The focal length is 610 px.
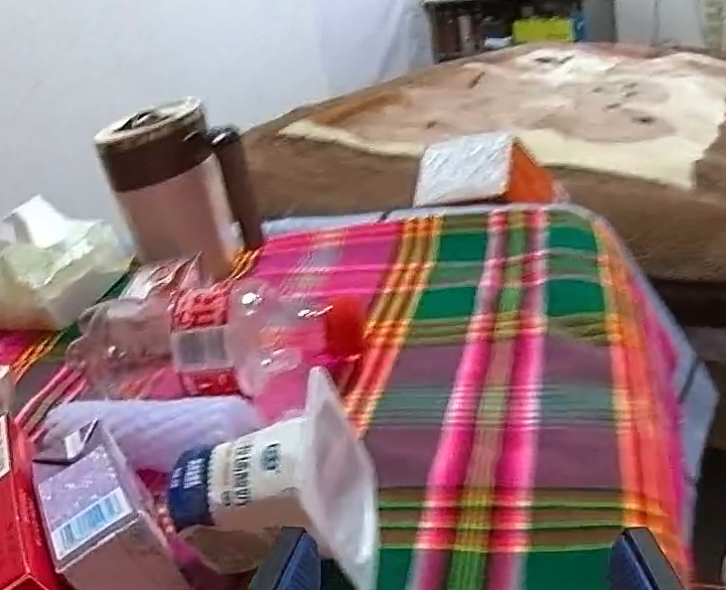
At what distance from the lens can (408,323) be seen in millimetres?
345

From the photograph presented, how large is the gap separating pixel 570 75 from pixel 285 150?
2.406 feet

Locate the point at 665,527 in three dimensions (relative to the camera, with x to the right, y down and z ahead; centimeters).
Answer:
(10.8, 8.2, 19.0)

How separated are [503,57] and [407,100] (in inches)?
24.04

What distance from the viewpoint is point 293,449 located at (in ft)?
0.62

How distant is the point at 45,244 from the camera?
0.47 m

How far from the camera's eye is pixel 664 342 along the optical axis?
43.0 cm

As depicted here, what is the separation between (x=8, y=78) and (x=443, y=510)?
1.44m

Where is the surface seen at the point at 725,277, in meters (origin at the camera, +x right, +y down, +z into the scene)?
(0.306, -0.024, 0.461)

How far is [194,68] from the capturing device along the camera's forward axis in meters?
1.61

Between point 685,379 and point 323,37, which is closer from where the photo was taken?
point 685,379

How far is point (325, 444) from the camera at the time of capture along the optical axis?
19.7cm

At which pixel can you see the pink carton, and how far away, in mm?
(105, 526), 176 mm

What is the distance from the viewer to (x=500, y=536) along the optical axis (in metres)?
0.20

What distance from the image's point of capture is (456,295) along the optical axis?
358 millimetres

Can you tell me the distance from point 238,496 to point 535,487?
10.9cm

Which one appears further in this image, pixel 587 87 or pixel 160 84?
pixel 160 84

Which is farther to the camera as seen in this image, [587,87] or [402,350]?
[587,87]

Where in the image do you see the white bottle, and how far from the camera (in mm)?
(249, 482), 185 mm
